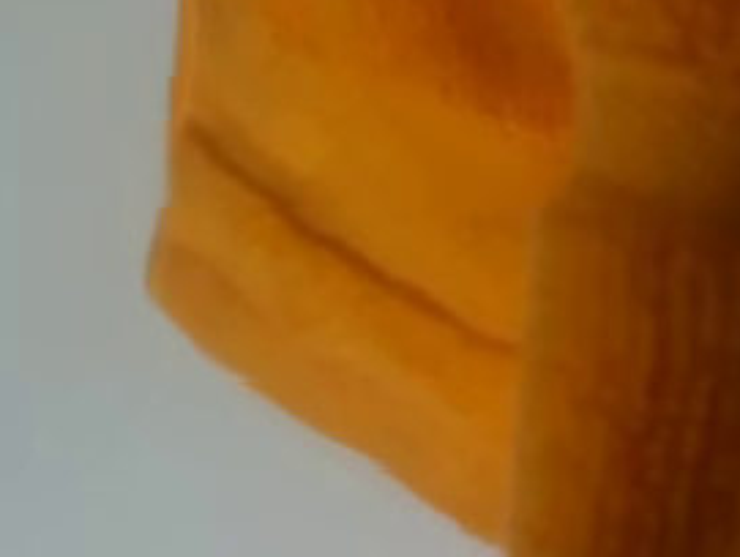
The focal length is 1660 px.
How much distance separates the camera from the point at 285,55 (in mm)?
252

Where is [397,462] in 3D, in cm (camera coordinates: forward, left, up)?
(26.6, -0.4, -3.0)

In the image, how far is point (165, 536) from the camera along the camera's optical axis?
12.52 inches

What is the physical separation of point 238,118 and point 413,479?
0.063 metres

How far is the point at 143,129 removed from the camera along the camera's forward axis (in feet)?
1.005

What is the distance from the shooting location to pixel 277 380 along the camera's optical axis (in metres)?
0.271

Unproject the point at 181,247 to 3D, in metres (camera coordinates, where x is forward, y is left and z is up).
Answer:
(0.277, 0.031, 0.005)

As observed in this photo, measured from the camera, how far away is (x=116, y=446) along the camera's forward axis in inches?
12.72

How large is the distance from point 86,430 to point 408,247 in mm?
105

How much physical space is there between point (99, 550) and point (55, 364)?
0.122 feet

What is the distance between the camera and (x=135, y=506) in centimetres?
32.2

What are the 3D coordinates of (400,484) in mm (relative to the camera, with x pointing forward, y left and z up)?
(280, -5, -35)

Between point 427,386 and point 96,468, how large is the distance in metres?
0.102

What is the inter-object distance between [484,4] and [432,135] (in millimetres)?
20

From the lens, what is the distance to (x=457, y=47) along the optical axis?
23.5 cm

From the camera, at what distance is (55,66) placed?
1.044ft

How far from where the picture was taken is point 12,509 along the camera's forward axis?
13.56 inches

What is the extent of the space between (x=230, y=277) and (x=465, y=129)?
0.171 ft
